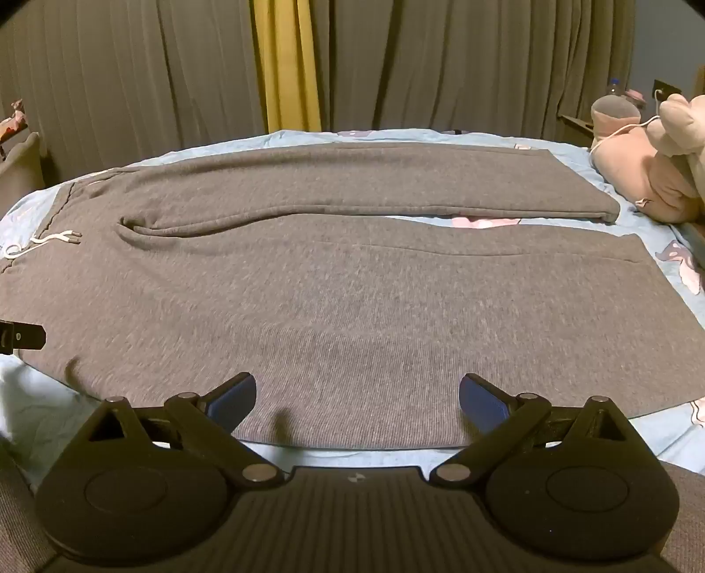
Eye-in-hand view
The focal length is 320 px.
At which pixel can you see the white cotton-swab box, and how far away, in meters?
I can't answer that: there isn't a white cotton-swab box in the photo.

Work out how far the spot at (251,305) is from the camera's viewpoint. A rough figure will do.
0.25 m

